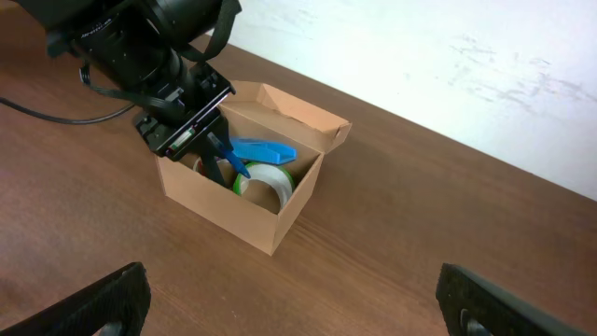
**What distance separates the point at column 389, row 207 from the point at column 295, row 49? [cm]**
Roughly 45 centimetres in a straight line.

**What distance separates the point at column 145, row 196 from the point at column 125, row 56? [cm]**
Roughly 29 centimetres in a straight line.

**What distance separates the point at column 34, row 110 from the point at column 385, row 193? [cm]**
Roughly 66 centimetres in a straight line.

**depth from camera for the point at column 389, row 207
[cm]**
Roughly 52 centimetres from the viewpoint.

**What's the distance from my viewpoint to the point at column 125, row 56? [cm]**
About 23 centimetres from the camera.

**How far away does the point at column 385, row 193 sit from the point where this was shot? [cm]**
Somewhere near 54 centimetres.

